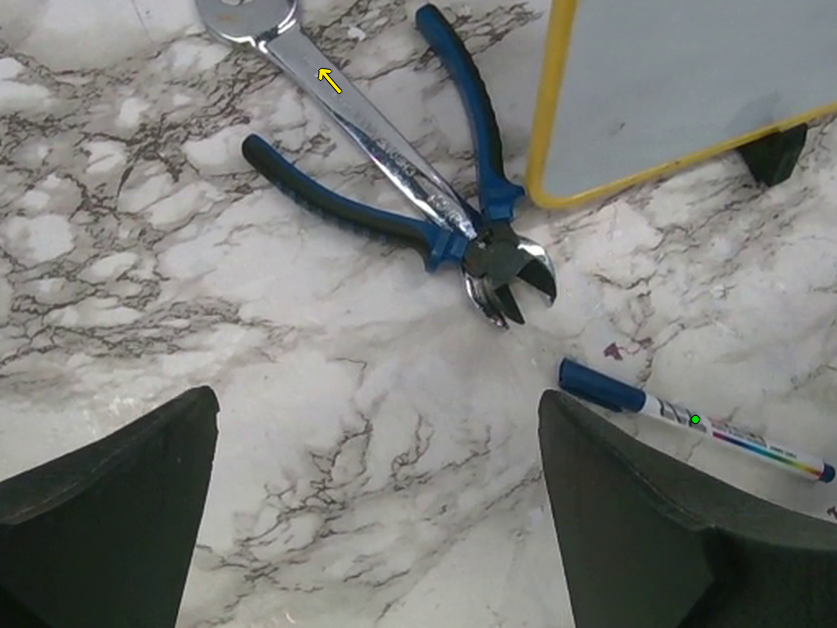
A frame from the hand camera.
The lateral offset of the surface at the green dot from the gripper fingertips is 14.5 centimetres right.
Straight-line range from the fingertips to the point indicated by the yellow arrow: 20.4 centimetres.
